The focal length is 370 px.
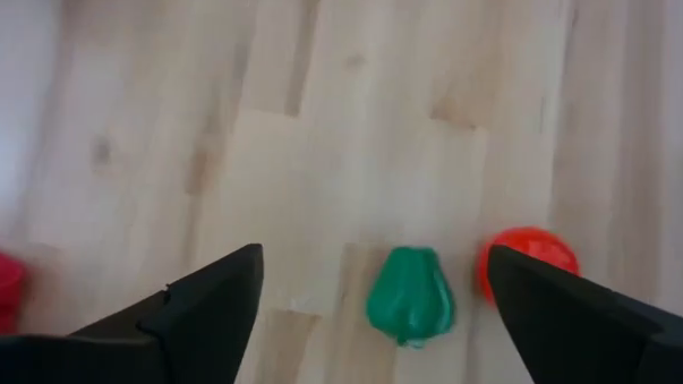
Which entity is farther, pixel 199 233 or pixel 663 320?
pixel 199 233

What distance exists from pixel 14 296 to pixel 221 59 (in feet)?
0.74

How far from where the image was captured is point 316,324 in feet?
0.90

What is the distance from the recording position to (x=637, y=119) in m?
0.30

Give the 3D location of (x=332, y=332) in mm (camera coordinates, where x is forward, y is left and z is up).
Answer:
(275, 7, -106)

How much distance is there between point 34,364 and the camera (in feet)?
0.12

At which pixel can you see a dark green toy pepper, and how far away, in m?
(410, 293), 0.243 m

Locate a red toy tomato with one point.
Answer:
(547, 252)

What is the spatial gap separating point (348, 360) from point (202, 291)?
22.9cm

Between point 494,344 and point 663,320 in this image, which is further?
point 494,344

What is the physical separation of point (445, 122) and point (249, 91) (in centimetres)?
15.8

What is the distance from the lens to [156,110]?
0.947 feet

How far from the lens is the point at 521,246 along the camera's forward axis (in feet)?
0.81

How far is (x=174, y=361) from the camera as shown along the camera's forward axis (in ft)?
0.20

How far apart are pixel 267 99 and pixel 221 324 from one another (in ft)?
0.79

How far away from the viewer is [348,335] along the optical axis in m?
0.28

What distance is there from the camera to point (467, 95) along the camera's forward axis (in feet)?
0.98

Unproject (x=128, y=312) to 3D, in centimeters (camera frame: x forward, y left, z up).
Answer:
(6.5, 3.8, -2.2)
